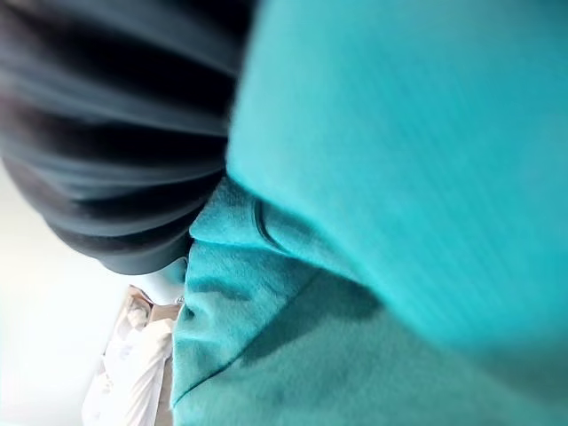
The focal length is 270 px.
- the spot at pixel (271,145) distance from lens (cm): 6.8
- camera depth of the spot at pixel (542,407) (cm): 6.1
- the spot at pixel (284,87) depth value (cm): 6.6
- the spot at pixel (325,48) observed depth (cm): 6.1
